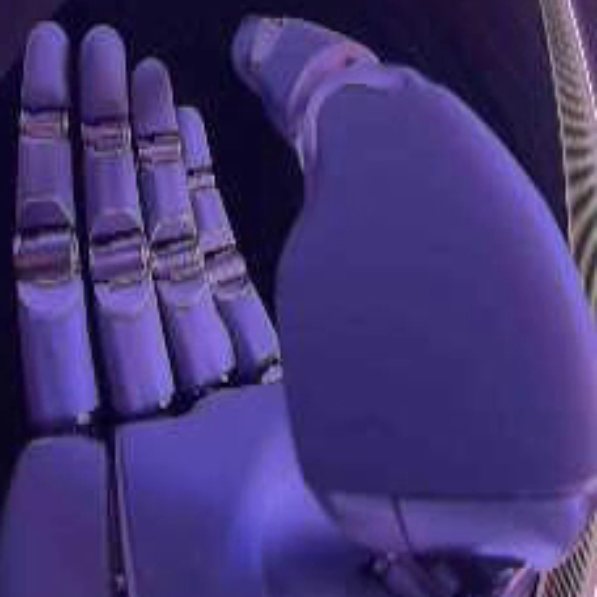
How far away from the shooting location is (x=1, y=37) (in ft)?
0.507

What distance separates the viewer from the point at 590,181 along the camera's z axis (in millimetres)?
1549

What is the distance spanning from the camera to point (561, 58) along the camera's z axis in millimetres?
1737

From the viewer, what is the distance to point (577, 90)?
1.635 meters

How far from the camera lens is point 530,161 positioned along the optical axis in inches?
54.43

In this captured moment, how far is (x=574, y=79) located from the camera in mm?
1649

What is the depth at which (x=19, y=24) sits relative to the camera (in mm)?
165

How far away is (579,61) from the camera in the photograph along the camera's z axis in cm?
160.8
